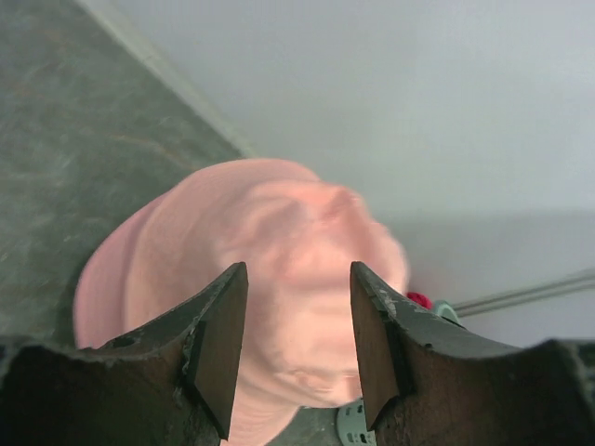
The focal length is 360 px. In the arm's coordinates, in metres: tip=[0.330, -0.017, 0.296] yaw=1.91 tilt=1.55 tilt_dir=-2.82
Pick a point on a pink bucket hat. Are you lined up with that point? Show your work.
Pink bucket hat: at (267, 214)
Spot straight below the gripper: (34, 385)
Offset right in the image ≈ 0.034 m
Offset up in the image ≈ 0.082 m
Image right, in the arm's axes = (cos(yaw), sin(yaw)) = (cos(1.91), sin(1.91)) = (-0.333, 0.943)
Image up, in the arm's axes = (-sin(yaw), cos(yaw)) = (-0.943, -0.333)
Move = offset right × image right + offset up × image up = 0.034 × (-0.333, 0.943) + 0.082 × (-0.943, -0.333) = (-0.089, 0.005) m
Target = tip + move = (0.330, -0.017) + (-0.089, 0.005) = (0.241, -0.012) m
Length of the move = √((-0.089)² + 0.005²) = 0.089 m
Lined up (within 0.02 m)? 0.089 ≥ 0.02, so no
